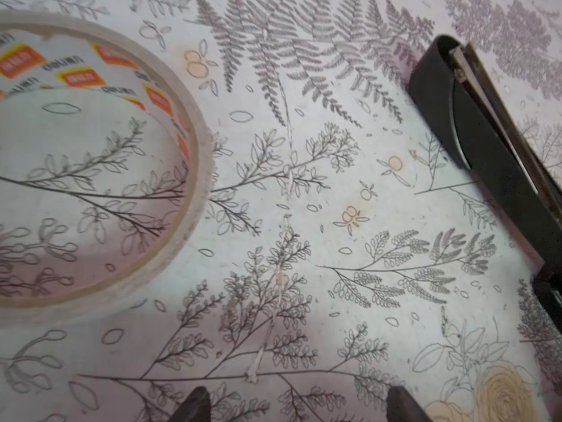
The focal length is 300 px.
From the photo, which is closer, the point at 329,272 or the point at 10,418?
the point at 10,418

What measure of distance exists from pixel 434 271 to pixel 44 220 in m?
0.166

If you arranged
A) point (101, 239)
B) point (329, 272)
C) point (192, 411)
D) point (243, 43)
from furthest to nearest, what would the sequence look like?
point (243, 43) → point (329, 272) → point (101, 239) → point (192, 411)

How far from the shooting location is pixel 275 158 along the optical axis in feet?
0.459

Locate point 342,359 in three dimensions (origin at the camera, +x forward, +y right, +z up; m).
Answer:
(0.121, 0.026, -0.058)

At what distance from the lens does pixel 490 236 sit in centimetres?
16.5

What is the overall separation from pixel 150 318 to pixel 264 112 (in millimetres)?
96

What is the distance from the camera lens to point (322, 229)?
136 mm

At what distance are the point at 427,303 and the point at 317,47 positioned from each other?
13.9cm

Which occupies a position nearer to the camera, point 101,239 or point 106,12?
point 101,239

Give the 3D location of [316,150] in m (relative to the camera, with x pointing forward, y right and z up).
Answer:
(0.148, 0.018, 0.027)

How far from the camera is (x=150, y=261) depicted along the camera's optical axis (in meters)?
0.090

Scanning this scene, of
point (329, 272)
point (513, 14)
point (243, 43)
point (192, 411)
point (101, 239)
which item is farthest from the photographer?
point (513, 14)

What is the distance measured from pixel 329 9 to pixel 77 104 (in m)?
0.140

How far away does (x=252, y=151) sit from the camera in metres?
0.138

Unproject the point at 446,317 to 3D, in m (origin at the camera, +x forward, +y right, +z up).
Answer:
(0.141, 0.083, -0.050)

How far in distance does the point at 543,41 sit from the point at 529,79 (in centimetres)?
5.6

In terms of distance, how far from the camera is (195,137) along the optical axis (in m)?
0.106

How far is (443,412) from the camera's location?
126 millimetres

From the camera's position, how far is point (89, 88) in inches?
4.91

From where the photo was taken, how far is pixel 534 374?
146 mm

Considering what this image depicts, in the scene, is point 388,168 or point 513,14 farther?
point 513,14

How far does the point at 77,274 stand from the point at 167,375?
1.75 inches
